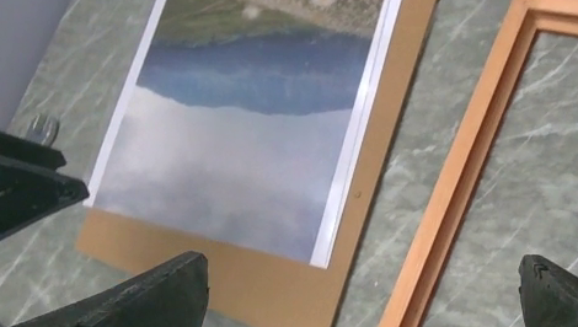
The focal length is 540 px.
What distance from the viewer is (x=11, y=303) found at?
24.08 inches

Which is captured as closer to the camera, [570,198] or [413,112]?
[570,198]

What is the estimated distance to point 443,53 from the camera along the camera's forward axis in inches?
16.02

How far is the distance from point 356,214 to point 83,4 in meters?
0.49

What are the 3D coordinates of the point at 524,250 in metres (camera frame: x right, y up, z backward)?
(0.153, -0.056, -0.326)

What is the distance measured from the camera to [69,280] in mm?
570

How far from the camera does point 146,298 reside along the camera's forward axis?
0.12 meters

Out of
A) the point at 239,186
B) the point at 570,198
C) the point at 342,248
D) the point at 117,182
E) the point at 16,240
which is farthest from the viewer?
the point at 16,240

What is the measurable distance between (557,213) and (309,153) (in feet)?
0.66

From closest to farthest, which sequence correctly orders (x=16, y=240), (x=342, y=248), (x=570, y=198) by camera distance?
(x=570, y=198) < (x=342, y=248) < (x=16, y=240)

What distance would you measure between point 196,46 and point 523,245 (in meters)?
0.38

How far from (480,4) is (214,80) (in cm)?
25.6

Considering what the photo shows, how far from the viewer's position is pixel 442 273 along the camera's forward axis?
0.35 meters

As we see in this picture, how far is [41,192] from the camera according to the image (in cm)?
35.2

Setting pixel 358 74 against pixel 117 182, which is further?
pixel 117 182

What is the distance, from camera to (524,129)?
13.83 inches

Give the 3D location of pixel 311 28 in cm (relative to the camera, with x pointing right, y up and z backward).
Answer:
(2.2, 11.9, -48.5)

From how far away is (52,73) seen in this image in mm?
708

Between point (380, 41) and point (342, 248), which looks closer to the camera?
point (342, 248)

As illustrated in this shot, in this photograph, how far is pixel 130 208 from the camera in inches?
21.39

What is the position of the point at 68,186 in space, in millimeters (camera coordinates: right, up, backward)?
(-135, -15, -360)

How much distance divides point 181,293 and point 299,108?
1.112 ft

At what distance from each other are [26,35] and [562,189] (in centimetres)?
68.4
